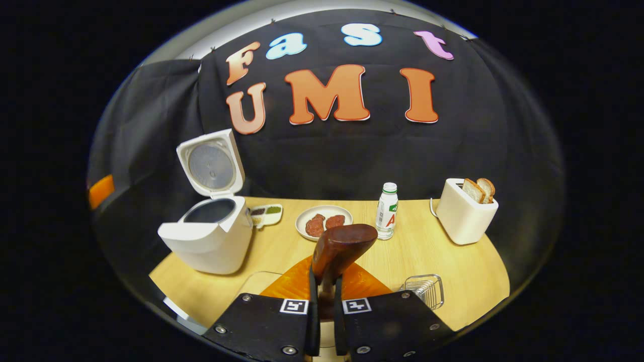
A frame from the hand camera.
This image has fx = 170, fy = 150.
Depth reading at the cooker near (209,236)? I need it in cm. It's 25cm away.
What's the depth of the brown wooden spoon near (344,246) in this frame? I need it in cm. 8cm or so.
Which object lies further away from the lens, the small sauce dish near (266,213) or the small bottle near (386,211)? The small sauce dish.
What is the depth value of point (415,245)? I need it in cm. 37cm, roughly.
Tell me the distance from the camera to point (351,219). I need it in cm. It's about 52cm away.
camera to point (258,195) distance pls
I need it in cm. 87cm from the camera.
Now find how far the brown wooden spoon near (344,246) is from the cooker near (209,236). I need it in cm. Approximately 30cm.
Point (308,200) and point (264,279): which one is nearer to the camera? That would be point (264,279).
